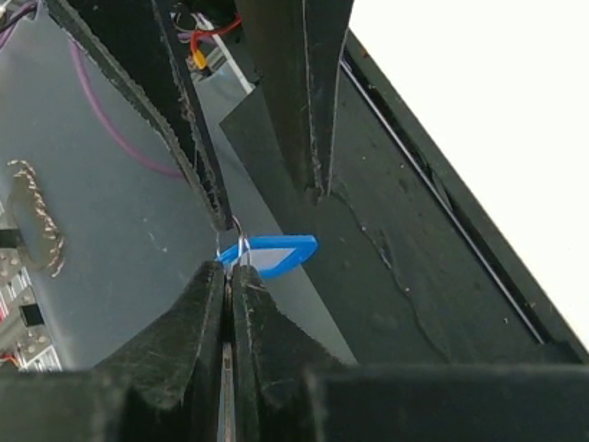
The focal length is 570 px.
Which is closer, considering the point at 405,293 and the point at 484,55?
the point at 484,55

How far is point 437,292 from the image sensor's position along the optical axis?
1.524ft

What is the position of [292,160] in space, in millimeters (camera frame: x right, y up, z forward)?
(-1, 16, 145)

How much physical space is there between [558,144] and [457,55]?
10.3cm

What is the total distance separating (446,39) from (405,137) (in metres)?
0.083

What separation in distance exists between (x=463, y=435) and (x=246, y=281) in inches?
3.72

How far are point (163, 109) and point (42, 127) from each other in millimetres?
704

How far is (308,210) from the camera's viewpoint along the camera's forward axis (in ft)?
1.721

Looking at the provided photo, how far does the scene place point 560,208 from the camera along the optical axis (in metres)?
0.420

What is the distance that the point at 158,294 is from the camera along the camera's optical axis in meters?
0.619

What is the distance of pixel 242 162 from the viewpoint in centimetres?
56.3

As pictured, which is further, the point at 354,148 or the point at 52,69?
the point at 52,69

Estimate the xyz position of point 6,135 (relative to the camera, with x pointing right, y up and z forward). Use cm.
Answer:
(-41.7, 12.4, 77.7)

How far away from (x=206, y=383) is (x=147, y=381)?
12mm

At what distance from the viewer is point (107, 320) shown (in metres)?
0.662

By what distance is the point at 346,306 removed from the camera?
0.504 metres

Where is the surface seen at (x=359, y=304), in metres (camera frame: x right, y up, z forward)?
(0.055, -0.072, 0.498)

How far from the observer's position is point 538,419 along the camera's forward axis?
3.4cm

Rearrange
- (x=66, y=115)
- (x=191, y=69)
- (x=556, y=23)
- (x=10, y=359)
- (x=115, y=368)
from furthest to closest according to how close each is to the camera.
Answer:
(x=10, y=359)
(x=66, y=115)
(x=191, y=69)
(x=556, y=23)
(x=115, y=368)

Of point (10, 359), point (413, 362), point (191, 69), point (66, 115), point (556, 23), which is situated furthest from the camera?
point (10, 359)

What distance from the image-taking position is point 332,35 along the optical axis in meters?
0.117

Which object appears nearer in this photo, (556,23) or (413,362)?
(556,23)

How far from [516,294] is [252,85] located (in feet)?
1.002
